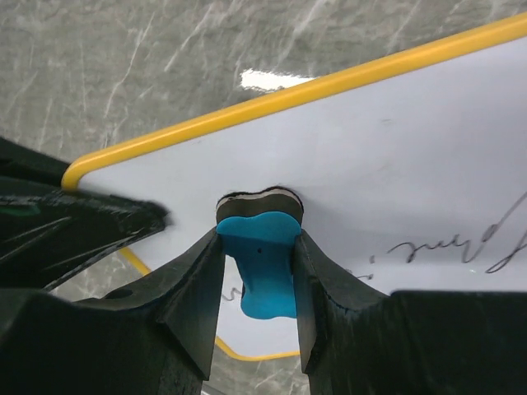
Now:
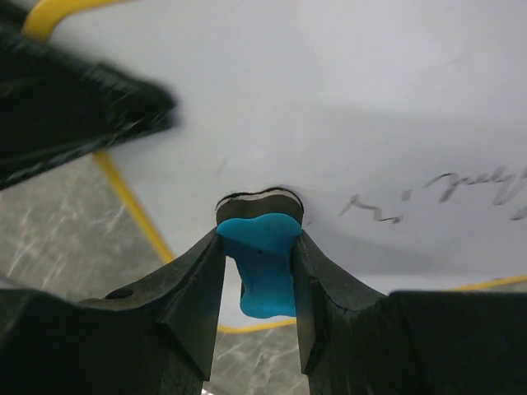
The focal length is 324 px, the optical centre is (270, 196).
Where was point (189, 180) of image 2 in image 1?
hidden
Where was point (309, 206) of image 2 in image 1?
moved
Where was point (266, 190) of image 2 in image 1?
moved
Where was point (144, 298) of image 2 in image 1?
on the gripper
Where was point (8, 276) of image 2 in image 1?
hidden
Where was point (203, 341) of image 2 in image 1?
on the gripper
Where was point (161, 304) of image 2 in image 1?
on the gripper
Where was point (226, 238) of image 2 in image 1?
on the gripper
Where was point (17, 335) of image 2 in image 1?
on the gripper
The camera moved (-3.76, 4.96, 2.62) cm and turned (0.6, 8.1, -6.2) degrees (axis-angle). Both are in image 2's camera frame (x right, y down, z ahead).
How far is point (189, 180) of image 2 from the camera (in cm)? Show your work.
In image 1: hidden, so can't triangulate
Depth by eye ≈ 13.0 cm
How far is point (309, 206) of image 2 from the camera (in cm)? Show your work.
In image 1: it moved, so can't triangulate
Depth by eye ≈ 14.7 cm
